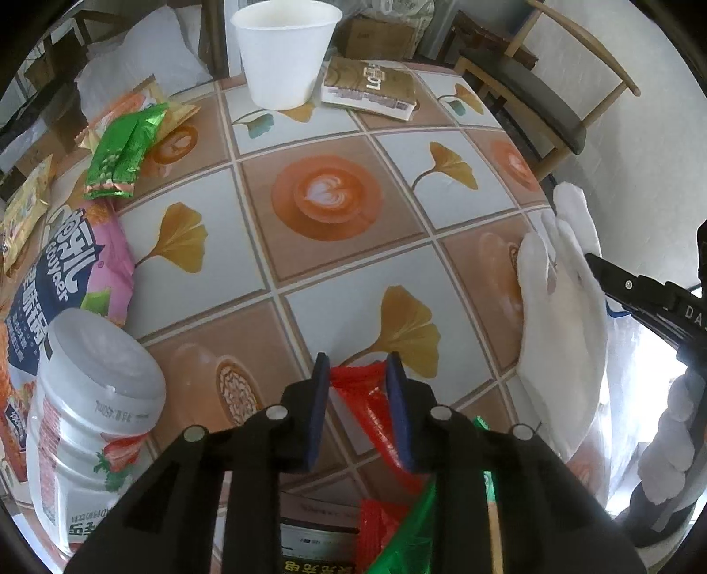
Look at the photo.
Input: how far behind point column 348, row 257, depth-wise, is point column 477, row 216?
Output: Roughly 2.8 centimetres.
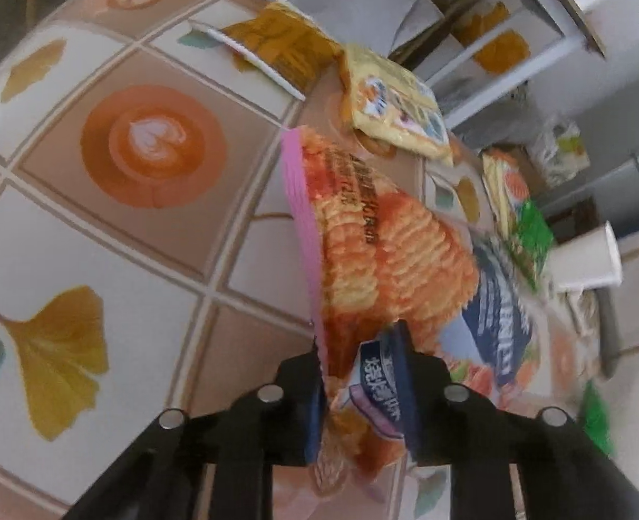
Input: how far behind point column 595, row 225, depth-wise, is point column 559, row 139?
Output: Roughly 36.6 centimetres.
